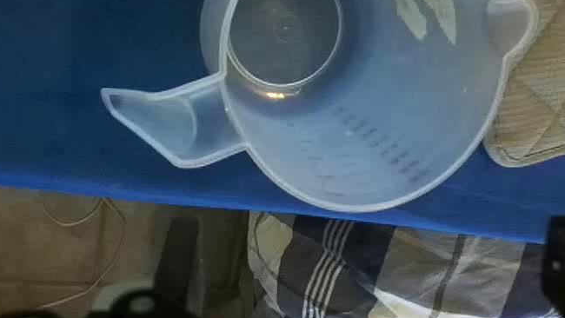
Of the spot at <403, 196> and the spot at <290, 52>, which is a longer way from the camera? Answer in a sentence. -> The spot at <290, 52> is more distant.
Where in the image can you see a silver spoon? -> There isn't a silver spoon in this view.
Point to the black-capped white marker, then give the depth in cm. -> I can't answer that: there isn't a black-capped white marker in the photo.
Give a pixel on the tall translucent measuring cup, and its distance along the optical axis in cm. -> <365, 60>, 38.8 cm
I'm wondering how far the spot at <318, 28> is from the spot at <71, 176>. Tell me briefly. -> Close to 17.3 cm.
